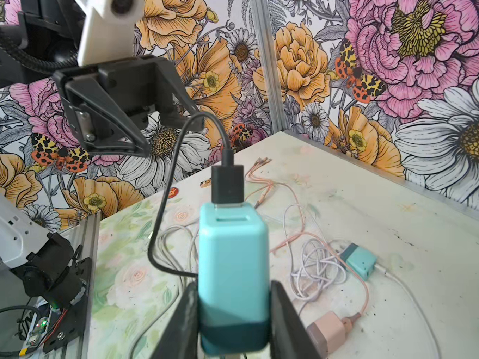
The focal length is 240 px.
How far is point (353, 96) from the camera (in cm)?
62.1
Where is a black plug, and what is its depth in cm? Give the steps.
Location: (226, 173)
Endpoints: (211, 176), (243, 176)
Size in pixels = 243 - 211 = 32 px
Real size ≈ 1.4 cm
Distance from the camera = focal length · real size / size in pixels = 240 · 1.4 / 32 = 10.5 cm
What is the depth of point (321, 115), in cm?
76.4
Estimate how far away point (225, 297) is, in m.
0.081
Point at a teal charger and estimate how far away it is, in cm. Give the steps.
Location: (233, 280)
Endpoints: (198, 279), (268, 278)
Size in pixels = √((268 - 198)² + (279 - 278)²) = 70 px
Real size ≈ 2.5 cm
Distance from the camera = focal length · real size / size in pixels = 240 · 2.5 / 70 = 8.6 cm
